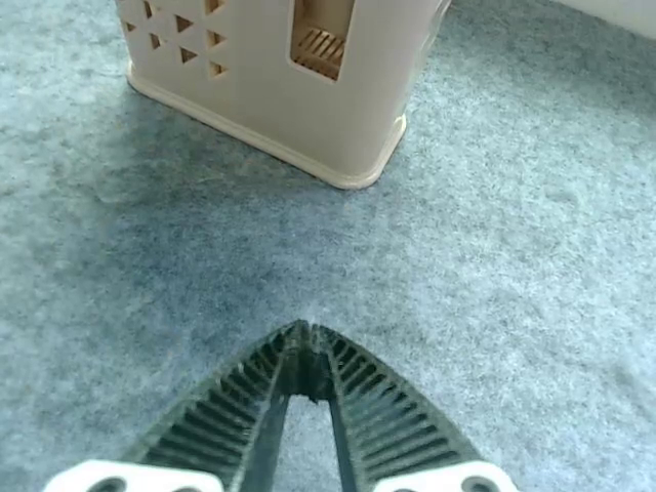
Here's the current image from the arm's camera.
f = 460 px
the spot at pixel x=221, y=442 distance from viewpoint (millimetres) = 85
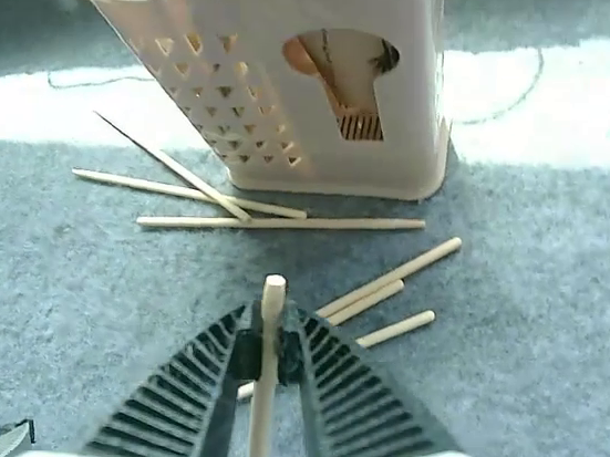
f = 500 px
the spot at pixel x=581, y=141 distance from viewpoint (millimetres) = 289
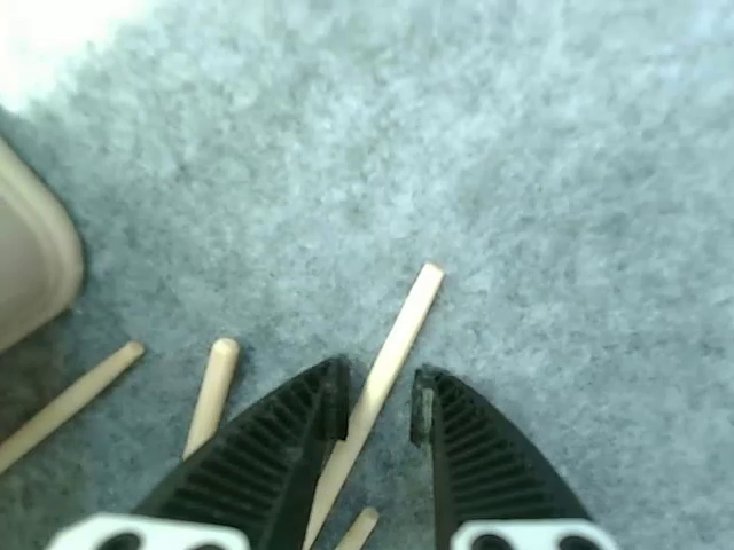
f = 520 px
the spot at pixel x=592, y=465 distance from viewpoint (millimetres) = 127
